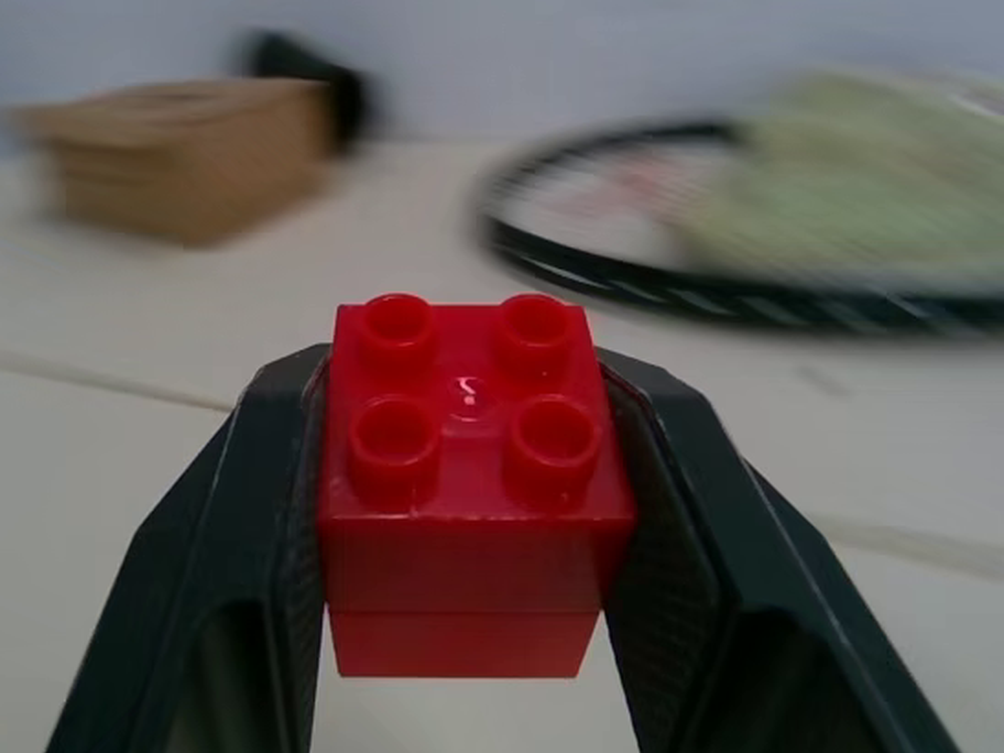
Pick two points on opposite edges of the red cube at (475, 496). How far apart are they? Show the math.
Actual span ≈ 4.6 cm
Edge pixels: (475, 305), (475, 676)
Span in pixels = 676 − 305 = 371 px
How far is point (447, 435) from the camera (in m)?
0.075
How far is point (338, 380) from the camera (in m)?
0.080
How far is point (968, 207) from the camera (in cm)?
30.7
